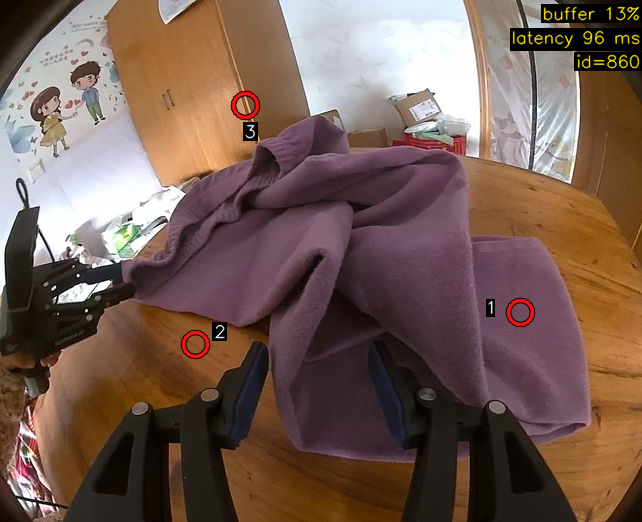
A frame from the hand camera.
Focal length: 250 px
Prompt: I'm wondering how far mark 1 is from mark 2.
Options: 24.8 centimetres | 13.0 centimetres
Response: 24.8 centimetres

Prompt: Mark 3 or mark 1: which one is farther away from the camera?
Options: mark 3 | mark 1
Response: mark 3

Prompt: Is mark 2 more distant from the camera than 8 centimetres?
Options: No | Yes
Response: Yes

